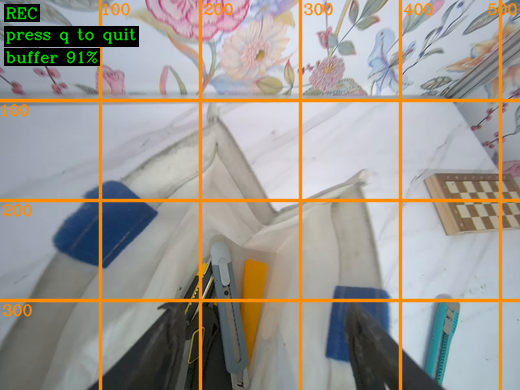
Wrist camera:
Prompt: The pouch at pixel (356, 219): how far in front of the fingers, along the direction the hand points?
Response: About 6.1 centimeters.

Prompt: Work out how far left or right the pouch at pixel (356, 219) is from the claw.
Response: 6.0 centimeters to the right.

